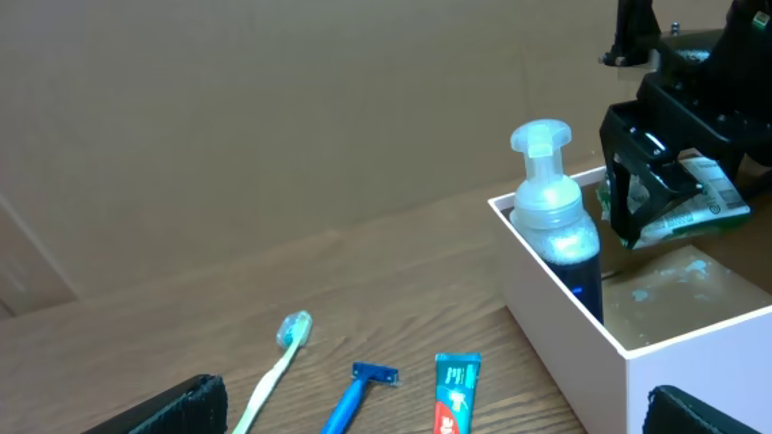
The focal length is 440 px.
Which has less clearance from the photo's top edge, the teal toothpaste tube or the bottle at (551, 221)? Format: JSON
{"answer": "the bottle"}
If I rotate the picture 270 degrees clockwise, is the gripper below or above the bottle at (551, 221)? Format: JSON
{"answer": "below"}
